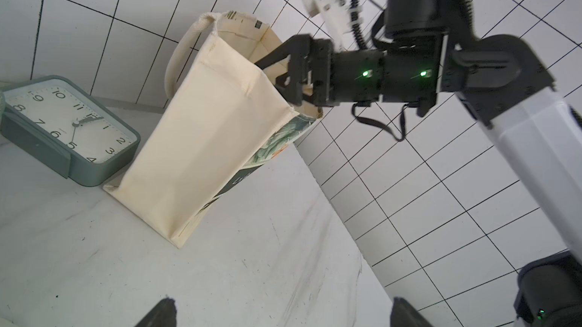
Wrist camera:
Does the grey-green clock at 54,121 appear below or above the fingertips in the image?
Above

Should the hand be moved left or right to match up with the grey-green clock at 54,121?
Left

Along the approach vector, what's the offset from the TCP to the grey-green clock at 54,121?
25.3 centimetres

